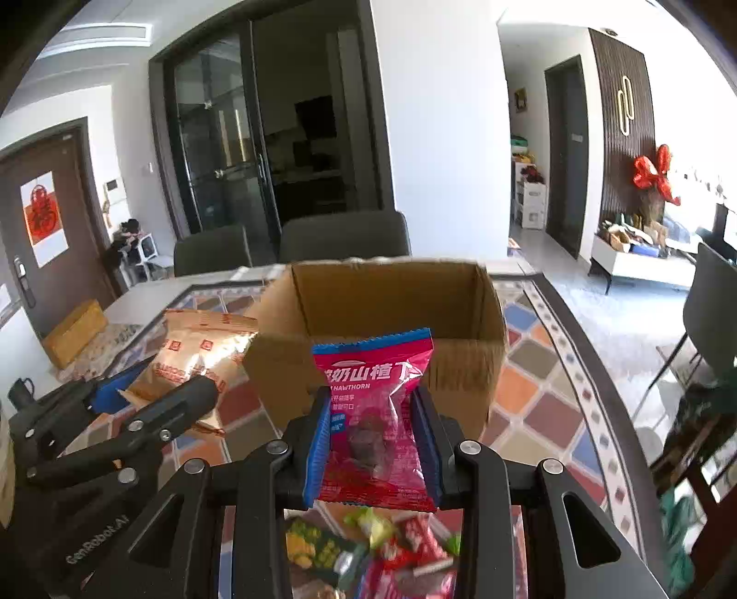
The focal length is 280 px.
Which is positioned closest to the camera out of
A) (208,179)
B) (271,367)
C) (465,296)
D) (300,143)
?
(271,367)

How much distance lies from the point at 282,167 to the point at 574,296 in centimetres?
356.6

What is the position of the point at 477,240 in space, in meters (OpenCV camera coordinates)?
(0.558, -0.407, 1.399)

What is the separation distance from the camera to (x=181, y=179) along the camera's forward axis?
148.6 cm

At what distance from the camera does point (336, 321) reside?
0.378 meters

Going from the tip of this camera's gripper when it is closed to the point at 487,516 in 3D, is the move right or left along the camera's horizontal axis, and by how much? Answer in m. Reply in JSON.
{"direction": "right", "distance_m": 0.024}

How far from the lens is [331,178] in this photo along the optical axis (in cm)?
308.9

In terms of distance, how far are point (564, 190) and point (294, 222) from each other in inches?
127.11

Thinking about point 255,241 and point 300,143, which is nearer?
point 255,241

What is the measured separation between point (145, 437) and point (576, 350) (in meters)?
0.494

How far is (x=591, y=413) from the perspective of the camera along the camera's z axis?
0.266 m

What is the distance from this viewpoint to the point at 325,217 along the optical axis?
0.762 meters

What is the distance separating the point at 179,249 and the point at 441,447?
3.893ft

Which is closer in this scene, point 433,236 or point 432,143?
point 432,143

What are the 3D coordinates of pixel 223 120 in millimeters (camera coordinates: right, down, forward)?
(-934, -1233, 1271)

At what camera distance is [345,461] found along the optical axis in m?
0.099

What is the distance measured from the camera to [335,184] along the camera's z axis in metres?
3.118

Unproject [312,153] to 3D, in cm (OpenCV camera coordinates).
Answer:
(-75.4, -207.3, 310.2)

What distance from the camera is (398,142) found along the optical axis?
46.11 inches

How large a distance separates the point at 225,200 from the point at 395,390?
1.970 meters

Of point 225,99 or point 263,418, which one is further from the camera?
point 225,99

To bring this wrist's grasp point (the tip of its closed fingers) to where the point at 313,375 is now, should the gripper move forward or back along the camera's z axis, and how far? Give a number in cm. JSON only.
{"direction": "forward", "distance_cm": 10.3}

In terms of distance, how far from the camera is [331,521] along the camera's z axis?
219 mm

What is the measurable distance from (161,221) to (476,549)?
2339 mm

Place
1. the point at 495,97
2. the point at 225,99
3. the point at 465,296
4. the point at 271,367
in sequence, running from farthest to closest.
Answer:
1. the point at 225,99
2. the point at 495,97
3. the point at 465,296
4. the point at 271,367

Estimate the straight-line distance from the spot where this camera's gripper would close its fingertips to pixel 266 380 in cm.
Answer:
16.2

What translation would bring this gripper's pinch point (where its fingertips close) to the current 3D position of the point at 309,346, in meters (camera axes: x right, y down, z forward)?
(-0.050, -0.014, 0.084)
